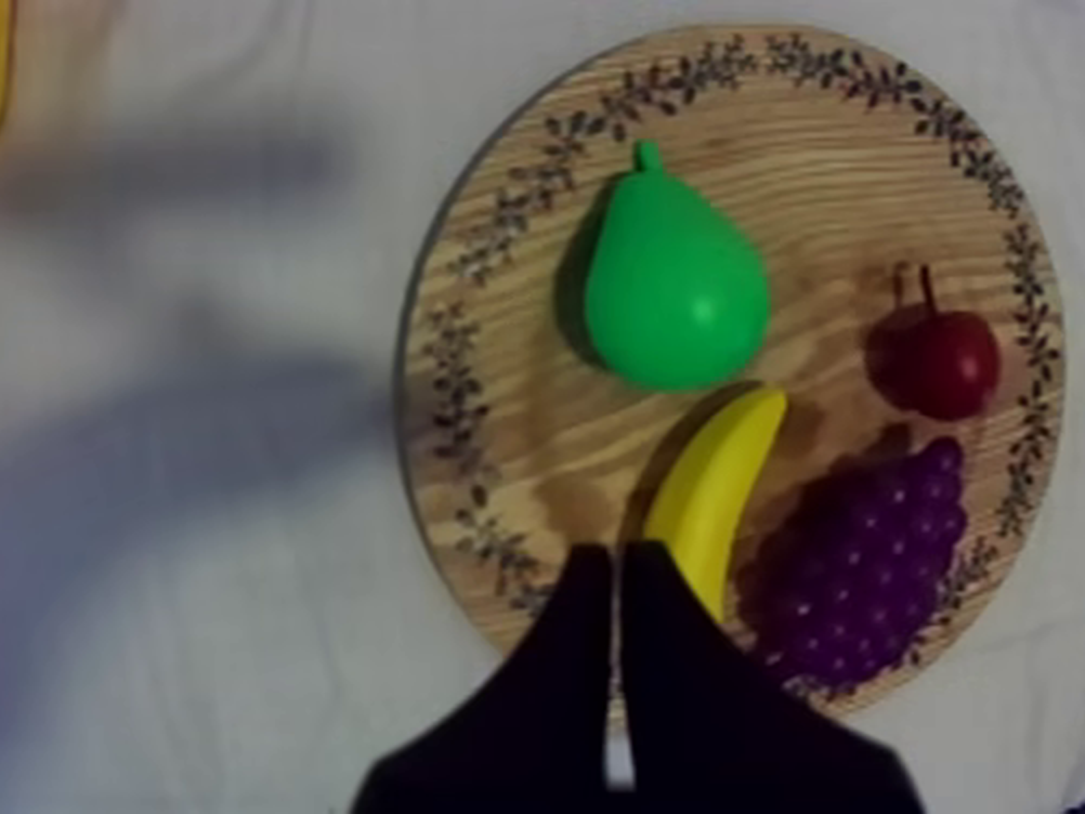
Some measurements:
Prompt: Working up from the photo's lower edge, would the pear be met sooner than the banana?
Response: no

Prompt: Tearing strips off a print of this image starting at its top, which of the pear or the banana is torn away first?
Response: the pear

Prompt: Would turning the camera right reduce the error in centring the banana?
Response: yes

